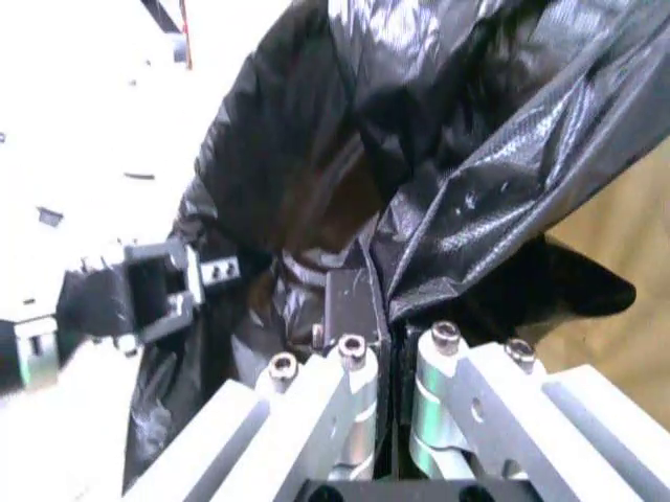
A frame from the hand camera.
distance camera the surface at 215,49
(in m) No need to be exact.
0.63

